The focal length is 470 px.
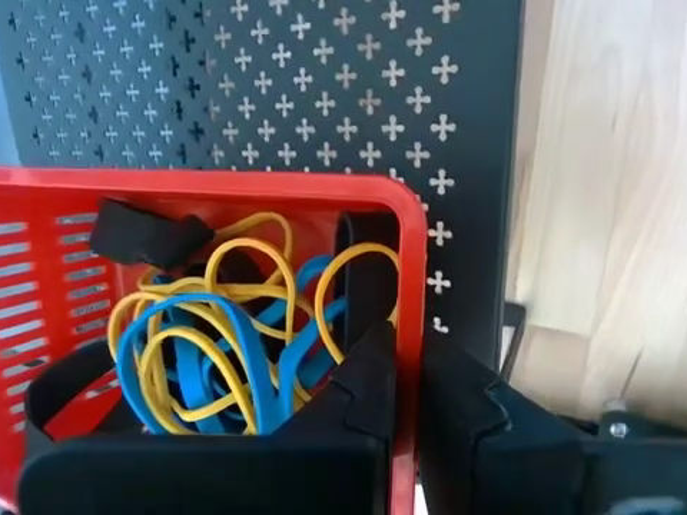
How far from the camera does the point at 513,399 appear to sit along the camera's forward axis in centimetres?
6.7

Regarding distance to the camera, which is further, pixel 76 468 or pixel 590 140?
pixel 590 140

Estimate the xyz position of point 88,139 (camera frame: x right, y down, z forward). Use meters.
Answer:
(-0.110, -0.051, 0.201)

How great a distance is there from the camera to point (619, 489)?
0.035 meters

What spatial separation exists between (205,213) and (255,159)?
0.027 meters

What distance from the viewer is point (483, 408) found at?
6.5 centimetres

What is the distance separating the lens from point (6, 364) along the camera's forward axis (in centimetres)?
16.1

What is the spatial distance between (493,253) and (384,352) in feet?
0.216

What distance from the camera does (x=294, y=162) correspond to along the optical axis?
0.522 ft

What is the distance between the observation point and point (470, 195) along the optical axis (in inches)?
5.33

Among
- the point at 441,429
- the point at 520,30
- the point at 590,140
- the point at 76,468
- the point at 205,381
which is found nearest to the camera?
the point at 76,468

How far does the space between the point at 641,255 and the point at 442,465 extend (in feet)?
0.778

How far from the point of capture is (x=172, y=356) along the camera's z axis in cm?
15.2

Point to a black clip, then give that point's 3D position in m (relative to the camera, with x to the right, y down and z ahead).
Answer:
(145, 233), at (-0.067, -0.008, 0.157)

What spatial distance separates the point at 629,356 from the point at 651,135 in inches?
5.00

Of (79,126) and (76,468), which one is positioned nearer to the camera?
(76,468)

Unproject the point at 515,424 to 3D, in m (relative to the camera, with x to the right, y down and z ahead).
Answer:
(0.023, 0.022, 0.060)

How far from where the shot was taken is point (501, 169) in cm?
13.0
